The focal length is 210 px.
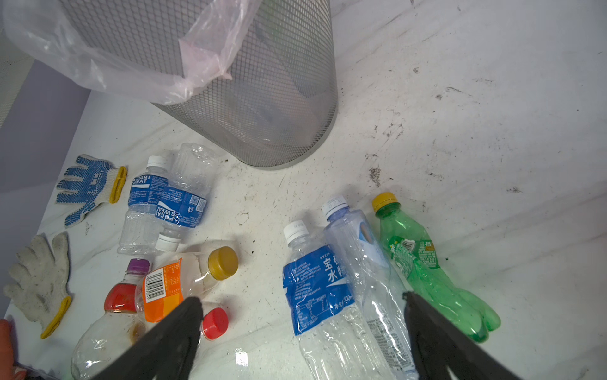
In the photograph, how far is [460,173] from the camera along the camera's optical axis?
27.2cm

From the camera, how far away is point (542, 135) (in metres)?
0.259

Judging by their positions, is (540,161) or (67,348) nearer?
(540,161)

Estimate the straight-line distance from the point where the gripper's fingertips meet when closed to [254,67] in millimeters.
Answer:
158

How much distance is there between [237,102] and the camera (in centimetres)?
18.9

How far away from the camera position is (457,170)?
275mm

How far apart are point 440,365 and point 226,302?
304 mm

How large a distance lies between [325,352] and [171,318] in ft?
0.787

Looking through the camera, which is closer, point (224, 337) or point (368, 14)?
point (224, 337)

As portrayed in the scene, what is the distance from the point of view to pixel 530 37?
0.295 m

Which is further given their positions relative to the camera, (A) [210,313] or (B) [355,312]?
(A) [210,313]

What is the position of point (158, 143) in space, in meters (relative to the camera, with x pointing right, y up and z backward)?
(-0.305, 0.082, -0.459)

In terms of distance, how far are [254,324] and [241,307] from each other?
0.097ft

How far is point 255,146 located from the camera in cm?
26.8

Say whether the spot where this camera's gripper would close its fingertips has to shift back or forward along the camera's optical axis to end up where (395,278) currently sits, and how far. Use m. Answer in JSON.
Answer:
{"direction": "forward", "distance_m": 0.130}

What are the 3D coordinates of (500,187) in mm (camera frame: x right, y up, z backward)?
(241, -5, -256)

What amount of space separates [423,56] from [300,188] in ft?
0.899

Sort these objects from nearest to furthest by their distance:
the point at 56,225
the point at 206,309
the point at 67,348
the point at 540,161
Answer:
the point at 540,161
the point at 206,309
the point at 67,348
the point at 56,225

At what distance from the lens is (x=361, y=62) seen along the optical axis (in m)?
0.365

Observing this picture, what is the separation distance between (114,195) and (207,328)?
351mm

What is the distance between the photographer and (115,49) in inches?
4.48

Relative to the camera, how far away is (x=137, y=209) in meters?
0.341

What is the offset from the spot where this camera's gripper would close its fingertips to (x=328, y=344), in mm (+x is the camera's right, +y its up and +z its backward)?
(35, -125, -154)

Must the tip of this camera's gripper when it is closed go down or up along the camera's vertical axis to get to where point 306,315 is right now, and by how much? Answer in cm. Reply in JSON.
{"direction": "down", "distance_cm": 8.2}

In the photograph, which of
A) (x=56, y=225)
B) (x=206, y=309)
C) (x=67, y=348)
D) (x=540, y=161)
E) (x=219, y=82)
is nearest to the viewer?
(x=219, y=82)

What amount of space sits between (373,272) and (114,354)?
13.98 inches

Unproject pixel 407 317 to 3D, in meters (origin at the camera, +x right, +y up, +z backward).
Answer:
(0.046, -0.054, -0.091)
